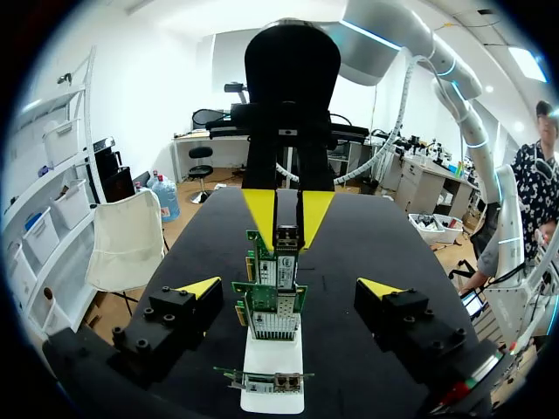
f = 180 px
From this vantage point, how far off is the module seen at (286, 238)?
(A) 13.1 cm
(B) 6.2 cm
A
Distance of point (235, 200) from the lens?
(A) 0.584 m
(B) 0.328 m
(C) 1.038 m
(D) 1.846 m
A
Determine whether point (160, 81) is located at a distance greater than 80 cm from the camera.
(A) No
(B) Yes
B
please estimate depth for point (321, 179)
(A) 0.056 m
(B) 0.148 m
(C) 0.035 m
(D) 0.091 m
B
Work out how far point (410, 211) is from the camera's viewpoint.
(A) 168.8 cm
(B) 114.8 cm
A
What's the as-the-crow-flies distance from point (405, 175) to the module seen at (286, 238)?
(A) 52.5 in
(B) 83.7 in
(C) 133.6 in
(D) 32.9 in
B
